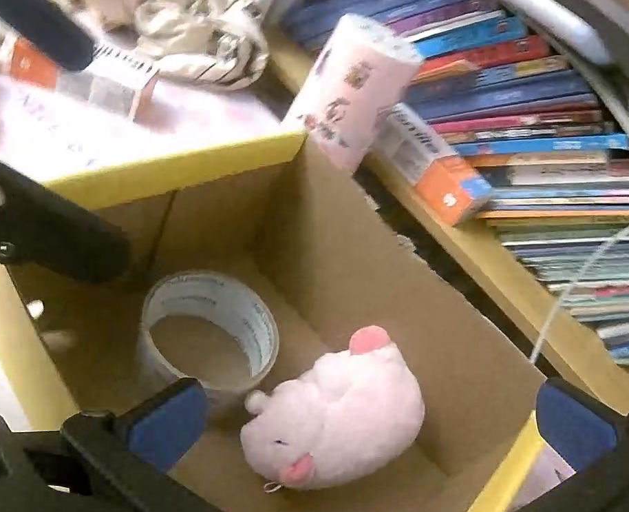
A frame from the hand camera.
How much extra depth does point (506, 129) have over point (225, 451)?

~20.4 cm.

For my depth test, please say which of point (555, 158) and point (242, 321) is the farther object.

Point (555, 158).

does the camera sit more than 50 cm from point (400, 474)

No.

Let me know the depth of point (81, 154).

~40.1 cm.

From the camera, how far is point (307, 405)?

~26.5 cm.

How far is point (242, 321) to point (506, 129)?

~33.5 cm.

